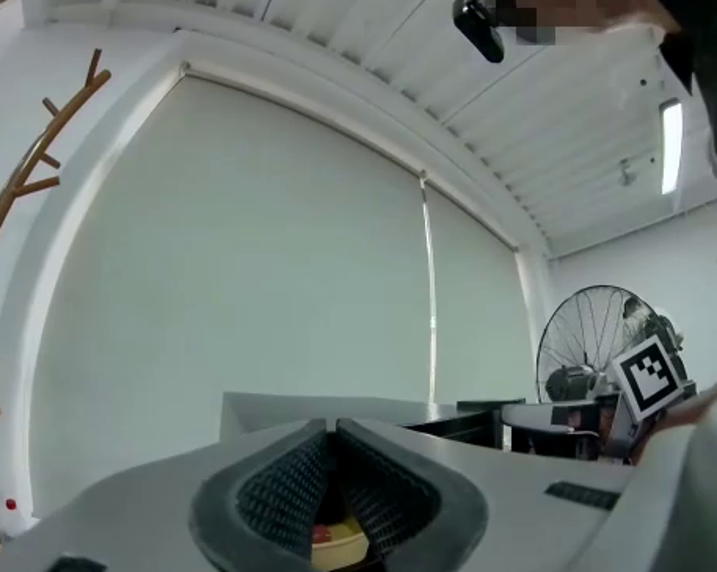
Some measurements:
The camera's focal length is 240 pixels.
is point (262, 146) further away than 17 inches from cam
Yes
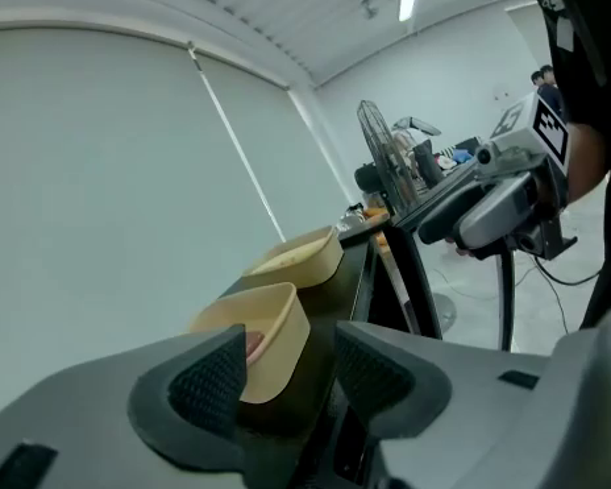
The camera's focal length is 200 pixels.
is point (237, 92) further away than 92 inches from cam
No
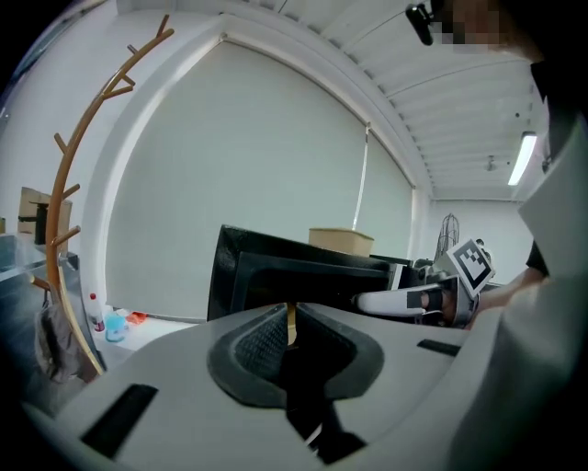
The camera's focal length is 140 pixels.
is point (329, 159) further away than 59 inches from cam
No
